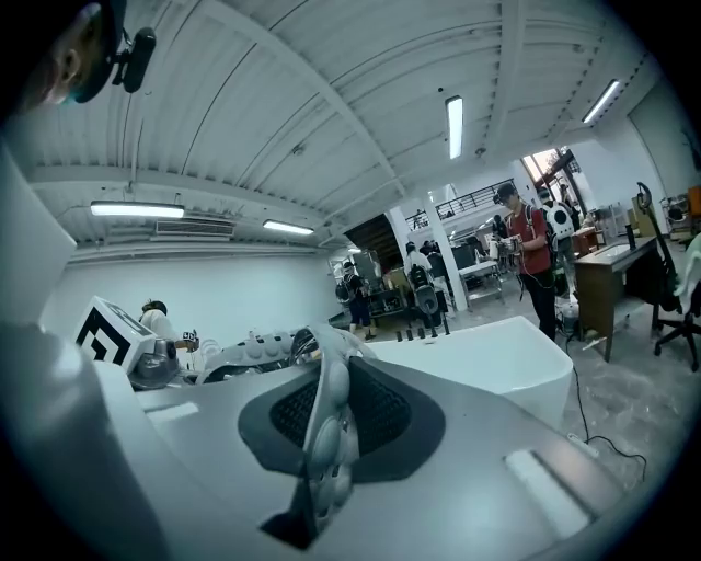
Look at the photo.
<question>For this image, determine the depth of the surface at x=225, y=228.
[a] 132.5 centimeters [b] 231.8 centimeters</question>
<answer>[b]</answer>
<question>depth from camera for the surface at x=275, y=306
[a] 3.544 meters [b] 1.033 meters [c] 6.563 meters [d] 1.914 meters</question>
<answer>[a]</answer>
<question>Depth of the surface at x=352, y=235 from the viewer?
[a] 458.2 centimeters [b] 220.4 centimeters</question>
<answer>[a]</answer>
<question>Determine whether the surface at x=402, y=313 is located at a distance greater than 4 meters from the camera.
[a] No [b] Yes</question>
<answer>[a]</answer>
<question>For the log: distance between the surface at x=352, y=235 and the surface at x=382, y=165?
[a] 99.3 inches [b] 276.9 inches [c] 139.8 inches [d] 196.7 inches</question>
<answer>[a]</answer>
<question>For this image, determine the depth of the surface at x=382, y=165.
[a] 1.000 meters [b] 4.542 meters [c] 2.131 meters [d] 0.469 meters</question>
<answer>[c]</answer>
